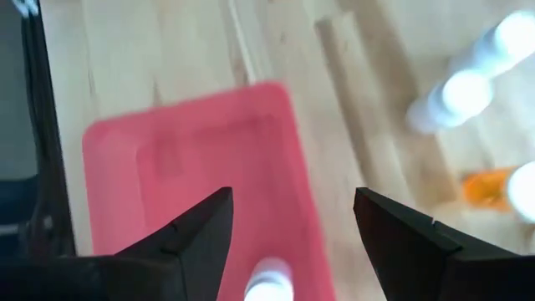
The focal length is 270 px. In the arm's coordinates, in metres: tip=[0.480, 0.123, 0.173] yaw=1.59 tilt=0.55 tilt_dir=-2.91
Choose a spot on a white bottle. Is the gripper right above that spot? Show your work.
White bottle: pixel (504, 46)
Where the gripper would land: (304, 197)
Gap right in the image ≈ 0.167 m
Gap up in the image ≈ 0.124 m
Image right, in the arm's axes = (cos(yaw), sin(yaw)) = (cos(1.59), sin(1.59)) = (-0.019, 1.000)
Image up, in the arm's axes = (-sin(yaw), cos(yaw)) = (-1.000, -0.019)
Move = gap right × image right + gap up × image up = 0.167 × (-0.019, 1.000) + 0.124 × (-1.000, -0.019) = (-0.127, 0.165) m
New position = tip + move = (0.480, 0.123) + (-0.127, 0.165) = (0.353, 0.288) m
Length of the move = √((-0.127)² + 0.165²) = 0.208 m
Lined up (within 0.02 m)? 0.208 ≥ 0.02, so no
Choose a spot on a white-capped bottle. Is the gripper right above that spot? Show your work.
White-capped bottle: pixel (270, 287)
Where the gripper would land: (304, 197)
Gap right in the image ≈ -0.026 m
Gap up in the image ≈ -0.067 m
Image right, in the arm's axes = (cos(yaw), sin(yaw)) = (cos(1.59), sin(1.59)) = (-0.019, 1.000)
Image up, in the arm's axes = (-sin(yaw), cos(yaw)) = (-1.000, -0.019)
Move = gap right × image right + gap up × image up = -0.026 × (-0.019, 1.000) + (-0.067) × (-1.000, -0.019) = (0.067, -0.025) m
New position = tip + move = (0.480, 0.123) + (0.067, -0.025) = (0.547, 0.098) m
Length of the move = √(0.067² + (-0.025)²) = 0.072 m
Lined up (within 0.02 m)? 0.072 ≥ 0.02, so no
